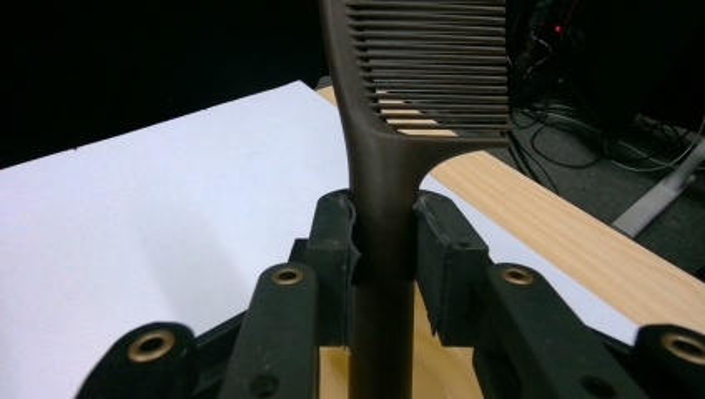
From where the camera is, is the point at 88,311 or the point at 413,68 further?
the point at 88,311

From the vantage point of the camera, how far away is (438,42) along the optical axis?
0.093 meters

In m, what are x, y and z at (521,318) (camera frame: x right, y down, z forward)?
(0.027, 0.019, 0.058)

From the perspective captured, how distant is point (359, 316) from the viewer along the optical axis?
97mm

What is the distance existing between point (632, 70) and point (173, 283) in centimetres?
154.0

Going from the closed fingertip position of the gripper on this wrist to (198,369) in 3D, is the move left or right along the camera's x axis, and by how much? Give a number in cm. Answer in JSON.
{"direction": "left", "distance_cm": 3.5}

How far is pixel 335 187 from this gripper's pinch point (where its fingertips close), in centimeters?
20.0

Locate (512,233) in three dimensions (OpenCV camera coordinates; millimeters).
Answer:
(130, 28, 292)

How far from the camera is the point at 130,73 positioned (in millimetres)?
491

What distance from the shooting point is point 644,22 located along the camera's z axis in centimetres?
117.3

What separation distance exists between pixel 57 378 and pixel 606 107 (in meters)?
1.669

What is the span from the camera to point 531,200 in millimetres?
326

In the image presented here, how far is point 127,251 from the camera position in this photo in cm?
25.4

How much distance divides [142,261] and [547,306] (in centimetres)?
26.0

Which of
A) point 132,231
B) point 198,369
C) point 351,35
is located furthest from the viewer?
point 132,231

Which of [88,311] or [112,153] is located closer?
[88,311]

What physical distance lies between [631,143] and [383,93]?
5.886 feet

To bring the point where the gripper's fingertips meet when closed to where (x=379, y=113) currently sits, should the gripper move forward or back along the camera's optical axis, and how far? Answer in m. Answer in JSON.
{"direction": "back", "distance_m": 0.019}

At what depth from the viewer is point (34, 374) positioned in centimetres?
19.5

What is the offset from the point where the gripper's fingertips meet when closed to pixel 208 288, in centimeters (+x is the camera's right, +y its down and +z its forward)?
(-10.2, 5.2, 12.3)

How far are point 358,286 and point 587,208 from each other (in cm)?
139.3

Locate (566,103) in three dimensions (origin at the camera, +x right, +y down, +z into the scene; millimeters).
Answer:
(992, -441, 1663)

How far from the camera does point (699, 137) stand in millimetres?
1351

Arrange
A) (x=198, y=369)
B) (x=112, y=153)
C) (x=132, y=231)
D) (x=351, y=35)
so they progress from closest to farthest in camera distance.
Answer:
(x=198, y=369) → (x=351, y=35) → (x=132, y=231) → (x=112, y=153)

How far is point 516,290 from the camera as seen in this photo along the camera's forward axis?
64 millimetres

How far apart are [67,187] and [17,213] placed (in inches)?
1.45

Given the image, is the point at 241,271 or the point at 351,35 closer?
the point at 351,35
